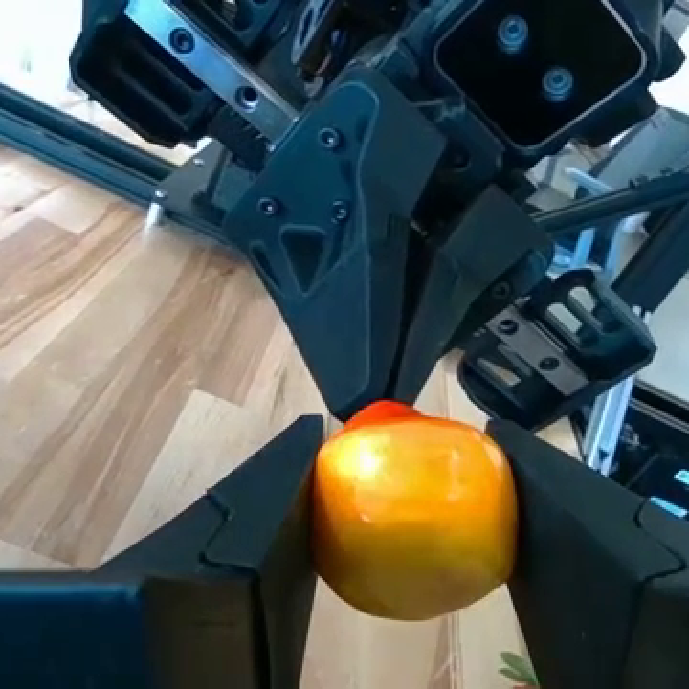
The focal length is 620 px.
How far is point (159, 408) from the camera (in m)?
0.378
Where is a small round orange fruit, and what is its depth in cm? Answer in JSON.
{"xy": [414, 519], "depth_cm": 8.0}
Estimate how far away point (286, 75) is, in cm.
16.6
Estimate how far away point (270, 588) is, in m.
0.066
